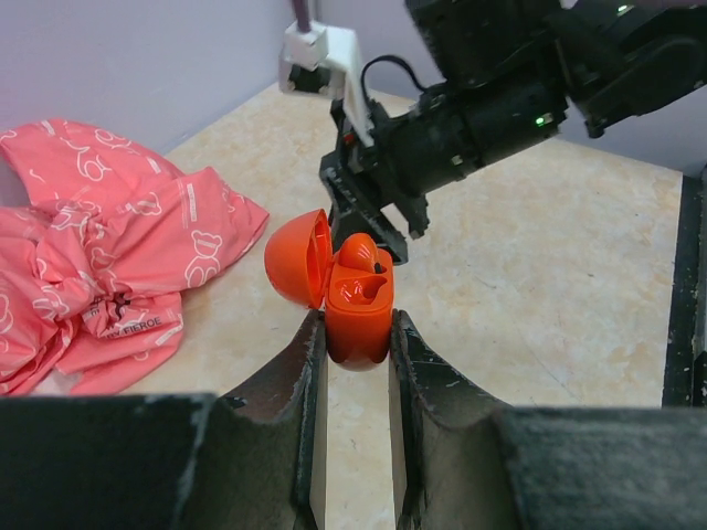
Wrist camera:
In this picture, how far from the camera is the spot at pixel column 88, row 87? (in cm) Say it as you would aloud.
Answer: Fifty-four centimetres.
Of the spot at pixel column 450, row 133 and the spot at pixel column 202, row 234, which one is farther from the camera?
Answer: The spot at pixel column 202, row 234.
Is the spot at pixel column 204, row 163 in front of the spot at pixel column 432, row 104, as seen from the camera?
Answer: No.
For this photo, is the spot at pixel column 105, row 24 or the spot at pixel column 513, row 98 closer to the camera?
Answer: The spot at pixel column 513, row 98.
